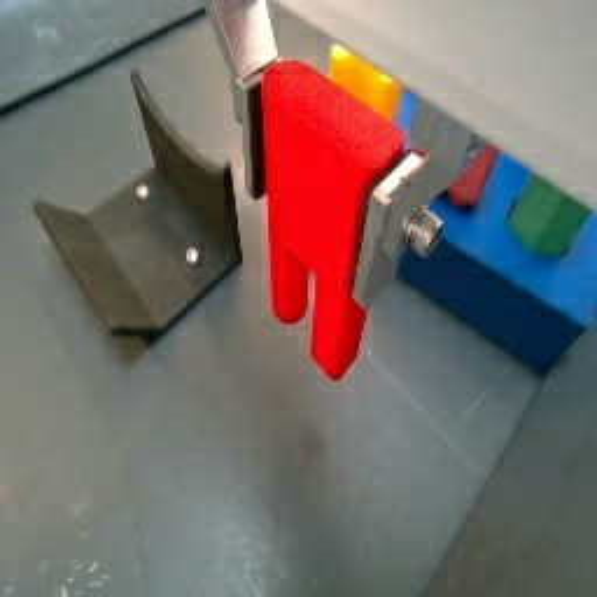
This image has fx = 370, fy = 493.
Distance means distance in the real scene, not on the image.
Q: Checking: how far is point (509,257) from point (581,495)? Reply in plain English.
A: That's roughly 11.0 cm.
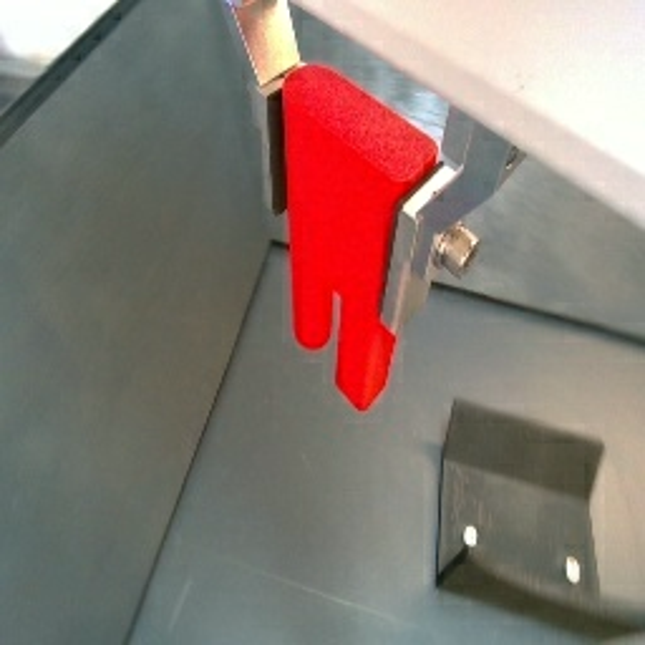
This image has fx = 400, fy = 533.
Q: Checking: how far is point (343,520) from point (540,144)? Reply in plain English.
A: That's roughly 29.0 cm.
